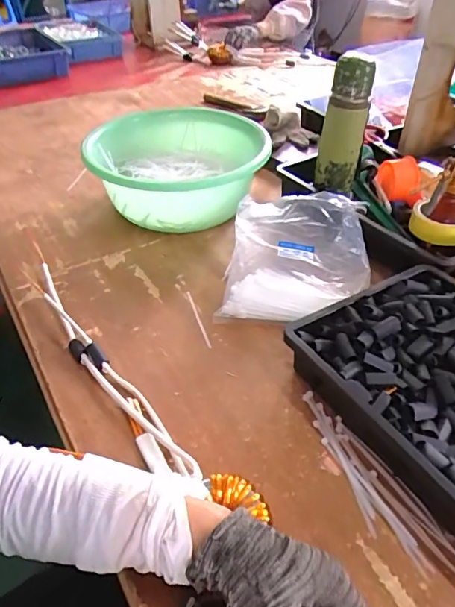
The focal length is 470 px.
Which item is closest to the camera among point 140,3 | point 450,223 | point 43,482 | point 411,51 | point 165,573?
point 165,573

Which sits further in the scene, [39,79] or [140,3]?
[140,3]

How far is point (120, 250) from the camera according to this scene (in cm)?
75.3

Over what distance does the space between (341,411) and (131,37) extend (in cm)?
183.3

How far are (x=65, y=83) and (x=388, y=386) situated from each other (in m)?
1.409

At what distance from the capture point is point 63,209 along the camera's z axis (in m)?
0.862

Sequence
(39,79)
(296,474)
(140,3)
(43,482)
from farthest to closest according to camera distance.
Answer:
1. (140,3)
2. (39,79)
3. (296,474)
4. (43,482)

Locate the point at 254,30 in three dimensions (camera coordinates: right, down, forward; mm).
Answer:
(89, -895, 1529)

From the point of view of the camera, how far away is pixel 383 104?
3.607ft

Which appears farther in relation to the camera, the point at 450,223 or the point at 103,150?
the point at 103,150

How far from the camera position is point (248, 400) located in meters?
0.539

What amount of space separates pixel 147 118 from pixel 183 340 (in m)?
0.505

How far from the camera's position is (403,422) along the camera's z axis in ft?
1.487

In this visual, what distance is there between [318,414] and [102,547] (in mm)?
263

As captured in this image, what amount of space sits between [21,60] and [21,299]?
3.746 ft

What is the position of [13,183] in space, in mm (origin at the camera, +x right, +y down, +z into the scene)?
(-436, -245, 949)

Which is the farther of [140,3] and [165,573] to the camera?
[140,3]

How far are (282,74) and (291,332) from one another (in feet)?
3.913

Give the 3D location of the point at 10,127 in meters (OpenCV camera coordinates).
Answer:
(-0.520, -0.422, 1.116)

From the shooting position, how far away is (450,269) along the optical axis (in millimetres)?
631

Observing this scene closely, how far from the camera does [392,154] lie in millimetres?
874

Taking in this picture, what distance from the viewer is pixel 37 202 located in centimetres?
87.1

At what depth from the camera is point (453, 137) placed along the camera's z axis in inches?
39.46
